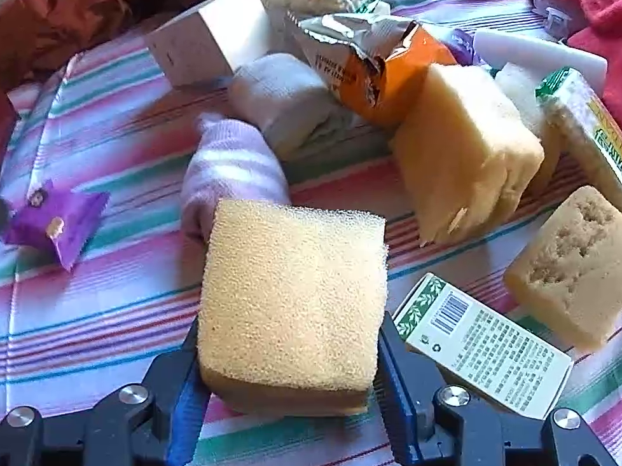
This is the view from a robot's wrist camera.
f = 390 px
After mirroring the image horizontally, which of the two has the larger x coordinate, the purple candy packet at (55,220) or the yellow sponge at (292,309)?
The purple candy packet
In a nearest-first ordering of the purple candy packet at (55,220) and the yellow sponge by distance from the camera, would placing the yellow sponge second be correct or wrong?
Wrong
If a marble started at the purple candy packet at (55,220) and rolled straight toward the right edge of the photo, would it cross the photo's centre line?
Yes
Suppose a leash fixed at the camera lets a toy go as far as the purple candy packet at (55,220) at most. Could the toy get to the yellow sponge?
Yes
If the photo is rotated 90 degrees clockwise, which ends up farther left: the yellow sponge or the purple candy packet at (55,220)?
The yellow sponge
